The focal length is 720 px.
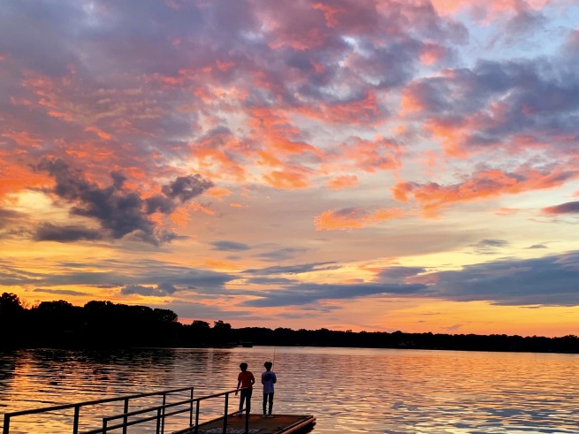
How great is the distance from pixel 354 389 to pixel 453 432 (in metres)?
36.5

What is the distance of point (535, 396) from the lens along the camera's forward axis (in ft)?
238

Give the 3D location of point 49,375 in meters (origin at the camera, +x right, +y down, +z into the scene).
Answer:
(-26.34, 17.48, 81.58)

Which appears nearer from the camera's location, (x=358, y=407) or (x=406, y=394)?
(x=358, y=407)

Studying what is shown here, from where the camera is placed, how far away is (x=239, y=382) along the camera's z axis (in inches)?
1248

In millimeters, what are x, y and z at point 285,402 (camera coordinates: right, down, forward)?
(-308, 14620, 56989)

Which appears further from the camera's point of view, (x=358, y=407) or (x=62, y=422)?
(x=358, y=407)

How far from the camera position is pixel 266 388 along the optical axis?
112 feet

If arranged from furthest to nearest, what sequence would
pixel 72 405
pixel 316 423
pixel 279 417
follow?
1. pixel 316 423
2. pixel 279 417
3. pixel 72 405

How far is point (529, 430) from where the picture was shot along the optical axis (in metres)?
43.4

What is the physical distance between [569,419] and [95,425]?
32.4 m

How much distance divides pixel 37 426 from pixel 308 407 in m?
20.7

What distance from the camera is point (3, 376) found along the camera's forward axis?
259 ft

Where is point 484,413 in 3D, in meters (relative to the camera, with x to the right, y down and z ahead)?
(14.54, 14.62, 52.94)

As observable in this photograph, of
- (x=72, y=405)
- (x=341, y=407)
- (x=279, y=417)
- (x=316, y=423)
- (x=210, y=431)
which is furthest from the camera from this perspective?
(x=341, y=407)

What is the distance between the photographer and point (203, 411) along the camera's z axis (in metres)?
48.1

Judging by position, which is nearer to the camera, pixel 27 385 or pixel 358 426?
pixel 358 426

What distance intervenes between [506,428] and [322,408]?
46.1 ft

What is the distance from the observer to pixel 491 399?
6568 cm

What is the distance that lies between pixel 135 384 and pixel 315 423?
115ft

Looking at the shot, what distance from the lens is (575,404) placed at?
63.9m

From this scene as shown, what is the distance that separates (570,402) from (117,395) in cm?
4067

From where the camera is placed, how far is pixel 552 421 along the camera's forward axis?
48850 mm
